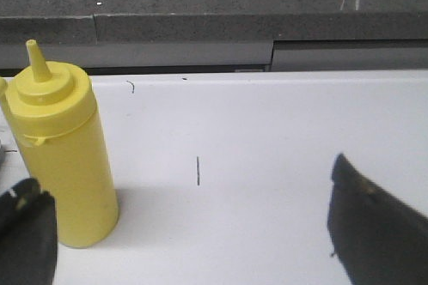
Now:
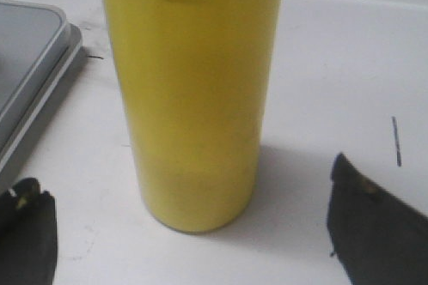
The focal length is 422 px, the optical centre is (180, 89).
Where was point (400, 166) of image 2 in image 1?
[198, 185]
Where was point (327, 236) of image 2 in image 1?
[159, 232]
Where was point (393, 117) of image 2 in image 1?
[197, 156]
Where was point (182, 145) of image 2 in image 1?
[67, 200]
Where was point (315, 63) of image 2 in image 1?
[155, 130]
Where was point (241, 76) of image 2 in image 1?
[88, 163]
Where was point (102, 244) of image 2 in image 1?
hidden
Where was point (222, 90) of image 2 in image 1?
[80, 171]
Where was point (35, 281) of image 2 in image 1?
on the gripper
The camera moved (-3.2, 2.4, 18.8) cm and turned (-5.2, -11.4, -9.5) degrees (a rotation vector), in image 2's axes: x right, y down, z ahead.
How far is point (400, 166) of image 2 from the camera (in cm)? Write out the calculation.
Same point in image 1: (198, 185)
Lens distortion: small
Without the rotation = (198, 185) rotated by (5.2, 11.4, 9.5) degrees = (269, 156)
Parallax in x = 269 - 400 = -131 px
Pixels from centre = 269 - 180 = 89 px
Depth = (focal length · move right - pixels from centre · move ahead) / parallax = (422 · (-3.2) - 89 · 18.8) / (-131) = (-1350.4 - 1673.2) / (-131) = -3023.6 / (-131) = 23.1 cm
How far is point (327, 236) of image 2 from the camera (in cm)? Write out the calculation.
Same point in image 1: (159, 232)
Lens distortion: small
Without the rotation = (159, 232) rotated by (5.2, 11.4, 9.5) degrees = (223, 193)
Parallax in x = 223 - 327 = -104 px
Pixels from centre = 223 - 180 = 43 px
Depth = (focal length · move right - pixels from centre · move ahead) / parallax = (422 · (-3.2) - 43 · 18.8) / (-104) = (-1350.4 - 808.4) / (-104) = -2158.8 / (-104) = 20.8 cm
